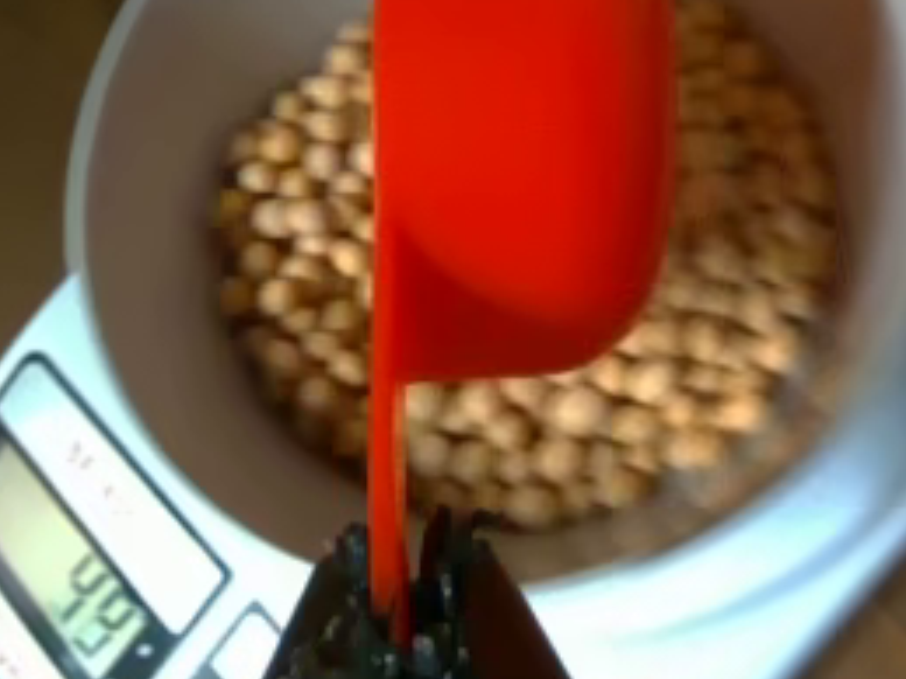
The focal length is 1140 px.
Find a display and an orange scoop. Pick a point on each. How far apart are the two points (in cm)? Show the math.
Display: pixel (89, 607), depth ≈ 22.4 cm
Orange scoop: pixel (522, 19), depth ≈ 10.5 cm
Difference across the image ≈ 11.7 cm
Depth difference = 22.4 - 10.5 = 11.9 cm
Total distance = sqrt(difference across the image^2 + depth difference^2) = sqrt(11.7^2 + 11.9^2) = 16.7 cm
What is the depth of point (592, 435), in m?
0.170
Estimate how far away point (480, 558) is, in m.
0.085
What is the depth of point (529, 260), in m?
0.106
